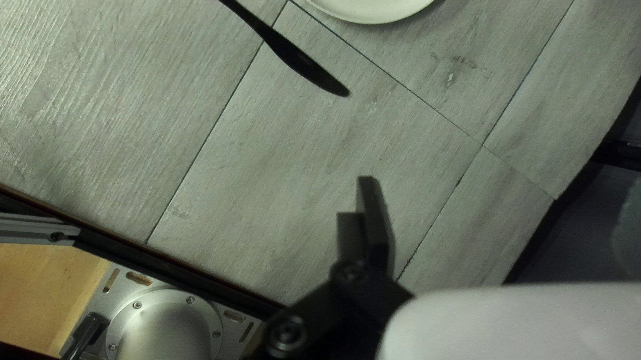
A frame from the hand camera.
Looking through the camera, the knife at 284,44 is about 18.0 inches away.
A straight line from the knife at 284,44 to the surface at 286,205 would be 7.2 inches long.
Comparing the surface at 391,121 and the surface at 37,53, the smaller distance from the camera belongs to the surface at 37,53.
